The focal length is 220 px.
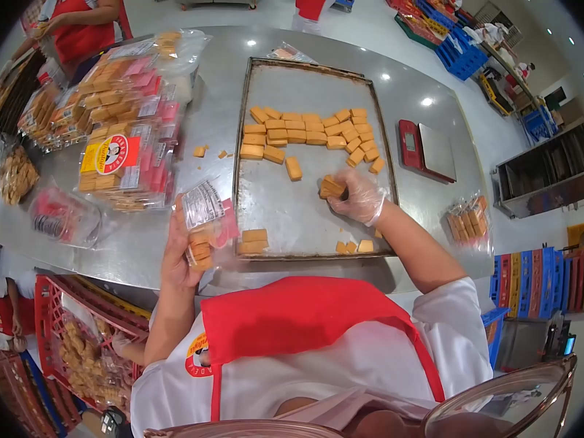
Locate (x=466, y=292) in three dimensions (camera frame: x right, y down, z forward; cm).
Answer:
(26.8, 11.3, 25.3)

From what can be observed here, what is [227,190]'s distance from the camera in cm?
42.4

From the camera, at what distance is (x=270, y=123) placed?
0.39 metres

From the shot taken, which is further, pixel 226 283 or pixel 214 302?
pixel 226 283

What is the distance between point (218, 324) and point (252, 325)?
40 millimetres

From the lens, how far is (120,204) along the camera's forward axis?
1.018ft

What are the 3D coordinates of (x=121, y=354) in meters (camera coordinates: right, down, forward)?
(-0.656, 0.513, 0.544)

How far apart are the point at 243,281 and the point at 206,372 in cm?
20.8

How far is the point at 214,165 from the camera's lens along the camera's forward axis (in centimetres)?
41.7

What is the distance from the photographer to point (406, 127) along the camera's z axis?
0.51 m

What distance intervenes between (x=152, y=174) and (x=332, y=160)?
32.9cm

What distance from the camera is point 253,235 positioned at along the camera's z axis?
355 millimetres

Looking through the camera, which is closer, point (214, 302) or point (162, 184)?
point (214, 302)

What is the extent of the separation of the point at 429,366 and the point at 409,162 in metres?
0.47

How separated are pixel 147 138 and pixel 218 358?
1.021 feet

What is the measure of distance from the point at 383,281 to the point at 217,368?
14.85 inches

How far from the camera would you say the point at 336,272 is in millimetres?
429

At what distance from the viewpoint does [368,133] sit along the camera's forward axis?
1.429 feet

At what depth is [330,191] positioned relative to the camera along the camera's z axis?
376 millimetres

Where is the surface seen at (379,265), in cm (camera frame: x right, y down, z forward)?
(18.8, 10.0, 44.8)
